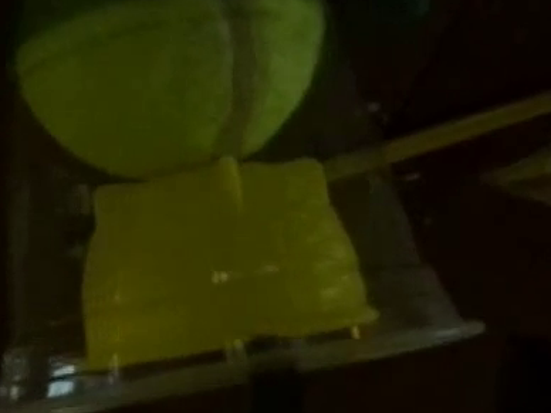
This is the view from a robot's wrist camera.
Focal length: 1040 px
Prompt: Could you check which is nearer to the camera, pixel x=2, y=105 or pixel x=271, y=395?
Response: Pixel x=271, y=395

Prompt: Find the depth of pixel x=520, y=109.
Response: Approximately 31.7 cm

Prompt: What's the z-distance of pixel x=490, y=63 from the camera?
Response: Approximately 30.1 cm

